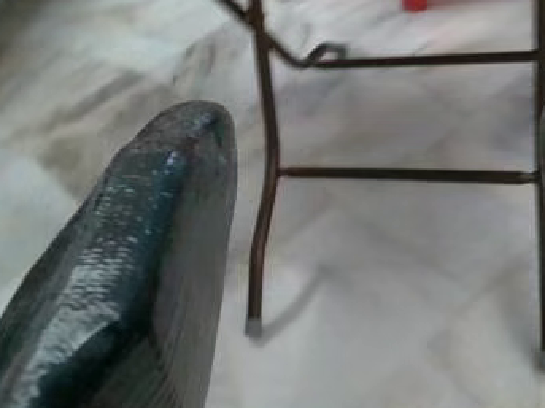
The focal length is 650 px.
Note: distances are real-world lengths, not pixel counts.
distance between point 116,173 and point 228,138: 2.6 cm
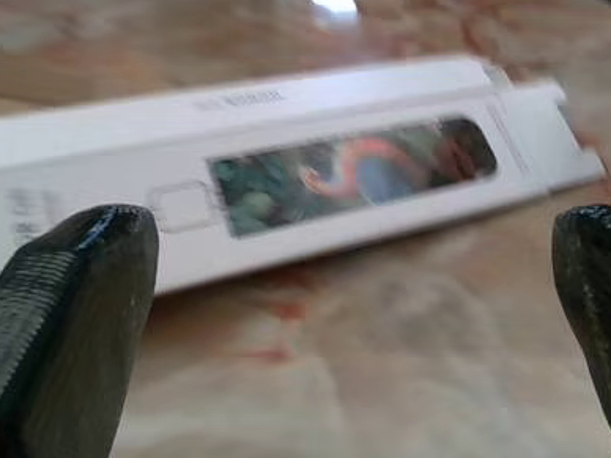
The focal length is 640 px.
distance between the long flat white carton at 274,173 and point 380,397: 10.0 cm
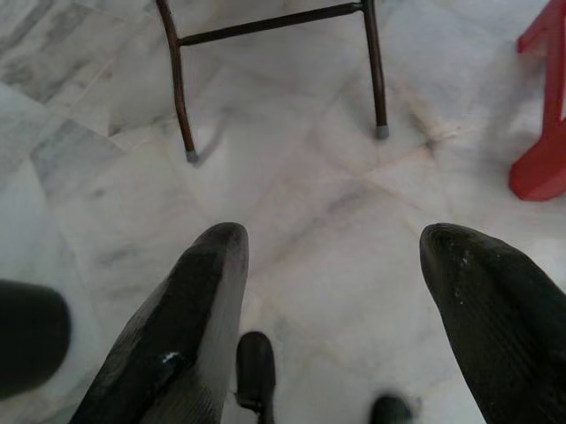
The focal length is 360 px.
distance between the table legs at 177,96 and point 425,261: 74.7 cm
